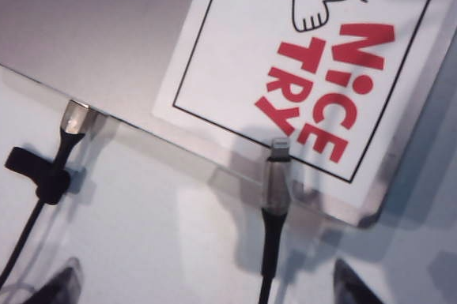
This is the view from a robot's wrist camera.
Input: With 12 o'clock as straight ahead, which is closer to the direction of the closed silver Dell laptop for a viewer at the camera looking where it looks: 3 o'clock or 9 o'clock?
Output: 9 o'clock
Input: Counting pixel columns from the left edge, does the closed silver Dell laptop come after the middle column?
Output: No
